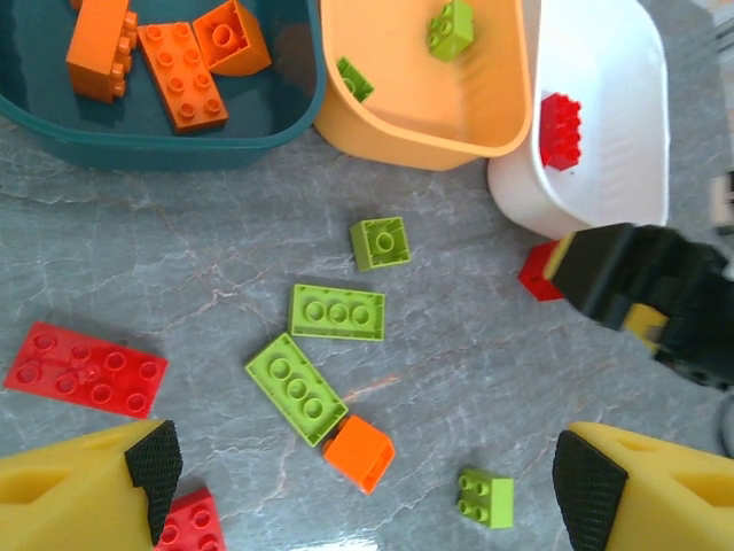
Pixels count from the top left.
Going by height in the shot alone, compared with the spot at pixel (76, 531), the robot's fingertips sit higher.
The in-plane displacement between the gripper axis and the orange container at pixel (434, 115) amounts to 53 millimeters to the right and 31 millimeters up.
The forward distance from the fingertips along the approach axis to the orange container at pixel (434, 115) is 317 millimeters.
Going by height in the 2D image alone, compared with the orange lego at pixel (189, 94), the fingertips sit lower.
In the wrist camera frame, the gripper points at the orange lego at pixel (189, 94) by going up.
